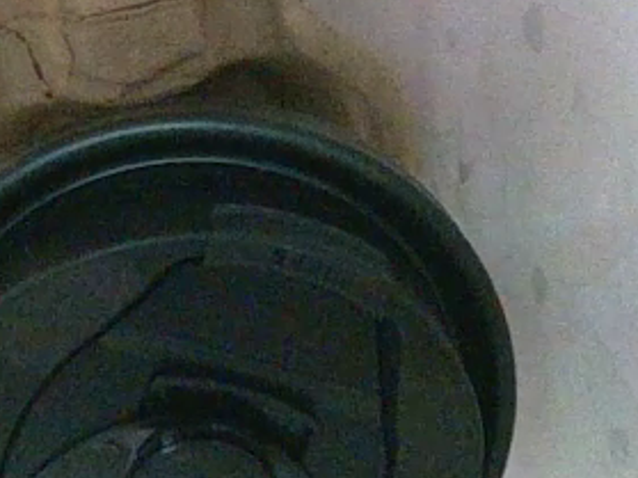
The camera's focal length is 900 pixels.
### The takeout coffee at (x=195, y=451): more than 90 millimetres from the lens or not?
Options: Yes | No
Yes

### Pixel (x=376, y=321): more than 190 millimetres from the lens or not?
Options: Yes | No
No

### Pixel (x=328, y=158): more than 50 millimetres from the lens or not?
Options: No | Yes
Yes

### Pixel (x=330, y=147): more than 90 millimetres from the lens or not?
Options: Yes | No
Yes

